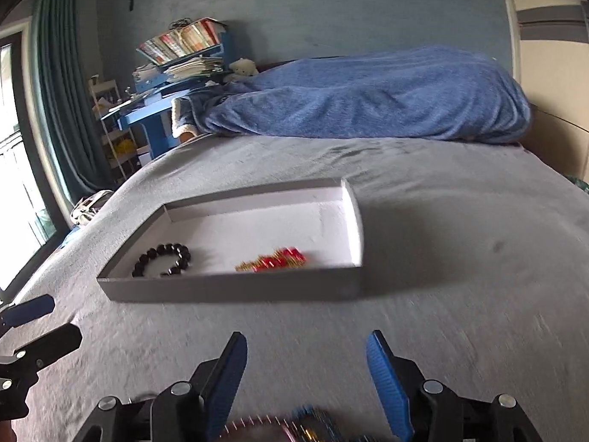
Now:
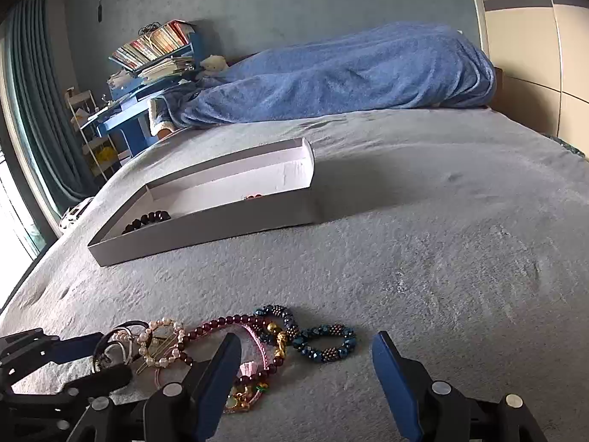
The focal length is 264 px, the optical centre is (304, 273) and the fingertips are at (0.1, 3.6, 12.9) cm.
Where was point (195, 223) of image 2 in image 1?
[223, 284]
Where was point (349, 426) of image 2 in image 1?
out of view
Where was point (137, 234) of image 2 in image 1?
[153, 283]
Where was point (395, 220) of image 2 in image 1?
[442, 305]
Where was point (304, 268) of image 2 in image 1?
[347, 362]
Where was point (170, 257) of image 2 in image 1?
[191, 313]
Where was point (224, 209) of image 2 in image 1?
[260, 277]
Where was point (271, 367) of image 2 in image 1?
out of view
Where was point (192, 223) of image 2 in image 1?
[220, 283]
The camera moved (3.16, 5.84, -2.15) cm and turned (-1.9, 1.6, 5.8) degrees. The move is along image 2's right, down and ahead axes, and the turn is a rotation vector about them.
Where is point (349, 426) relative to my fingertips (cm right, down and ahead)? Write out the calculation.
Same point in image 1: out of view, so can't triangulate
Estimated depth ~ 11.1 cm
Right of the camera ~ 2.2 cm
Down from the camera ~ 7.4 cm
Offset = (right, down, depth) - fingertips = (2.2, 7.4, 11.1) - (0.1, 3.6, 12.9) = (2.1, 3.8, -1.8) cm
Between the fingers? no
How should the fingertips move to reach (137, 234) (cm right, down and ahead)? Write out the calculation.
Same point in image 1: (153, 283)
Lens distortion: too large to triangulate
Estimated depth ~ 24.1 cm
Right of the camera ~ -18.1 cm
Down from the camera ~ -4.3 cm
Offset = (right, down, depth) - fingertips = (-18.1, -4.3, 24.1) - (0.1, 3.6, 12.9) = (-18.2, -7.9, 11.2) cm
Between the fingers? no
